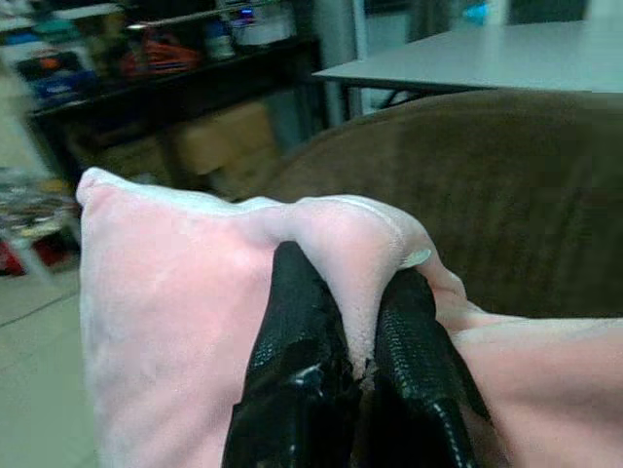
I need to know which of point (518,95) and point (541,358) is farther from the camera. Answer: point (518,95)
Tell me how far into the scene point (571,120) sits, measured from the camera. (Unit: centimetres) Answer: 52.2 cm
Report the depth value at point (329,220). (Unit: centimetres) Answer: 7.9 cm
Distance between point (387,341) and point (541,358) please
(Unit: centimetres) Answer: 3.1 cm
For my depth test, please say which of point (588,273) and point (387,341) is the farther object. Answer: point (588,273)
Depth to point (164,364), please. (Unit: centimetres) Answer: 11.4 cm
